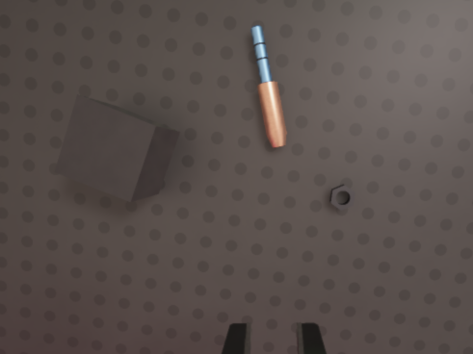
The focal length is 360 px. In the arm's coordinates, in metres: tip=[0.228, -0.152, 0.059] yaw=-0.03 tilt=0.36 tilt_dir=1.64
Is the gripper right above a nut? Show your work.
Nut: pixel (348, 202)
Where the gripper would land: (279, 257)
Offset right in the picture ≈ 0.039 m
Offset up in the picture ≈ 0.035 m
Picture right, in the arm's axes = (cos(yaw), sin(yaw)) = (cos(-0.03), sin(-0.03)) = (1.000, -0.030)
Picture up, in the arm's axes = (-sin(yaw), cos(yaw)) = (0.030, 1.000)
Move = offset right * picture right + offset up * picture up = 0.039 * (1.000, -0.030) + 0.035 * (0.030, 1.000) = (0.040, 0.034) m
Target = tip + move = (0.228, -0.152) + (0.040, 0.034) = (0.268, -0.118) m
Length of the move = sqrt(0.040^2 + 0.034^2) = 0.052 m
Lined up (within 0.02 m)? 0.052 >= 0.02, so no
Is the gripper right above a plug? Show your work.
Plug: pixel (269, 92)
Where the gripper would land: (279, 257)
Offset right in the picture ≈ -0.006 m
Offset up in the picture ≈ 0.095 m
Picture right, in the arm's axes = (cos(yaw), sin(yaw)) = (cos(-0.03), sin(-0.03)) = (1.000, -0.030)
Picture up, in the arm's axes = (-sin(yaw), cos(yaw)) = (0.030, 1.000)
Move = offset right * picture right + offset up * picture up = -0.006 * (1.000, -0.030) + 0.095 * (0.030, 1.000) = (-0.003, 0.095) m
Target = tip + move = (0.228, -0.152) + (-0.003, 0.095) = (0.225, -0.057) m
Length of the move = sqrt((-0.003)^2 + 0.095^2) = 0.095 m
Lined up (within 0.02 m)? 0.095 >= 0.02, so no
